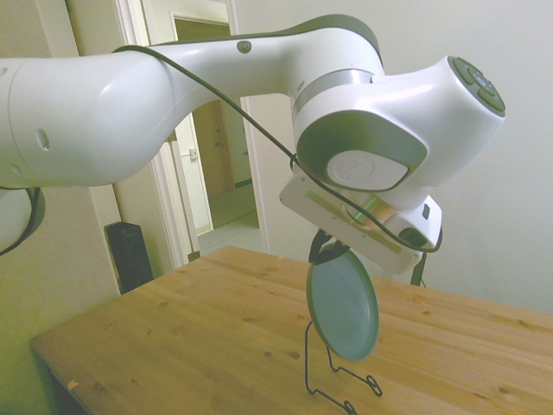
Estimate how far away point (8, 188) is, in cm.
30.1
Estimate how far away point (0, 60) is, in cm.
27.3
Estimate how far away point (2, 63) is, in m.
0.265
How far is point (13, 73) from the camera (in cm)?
25.7
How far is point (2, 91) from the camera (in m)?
0.251
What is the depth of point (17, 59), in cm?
27.4
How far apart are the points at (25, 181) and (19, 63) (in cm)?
9.4
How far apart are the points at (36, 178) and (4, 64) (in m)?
0.089
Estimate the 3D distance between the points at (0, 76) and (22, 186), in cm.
9.2
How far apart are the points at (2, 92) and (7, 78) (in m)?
0.013
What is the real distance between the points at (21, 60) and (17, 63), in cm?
0.5
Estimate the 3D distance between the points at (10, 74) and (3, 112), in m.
0.031
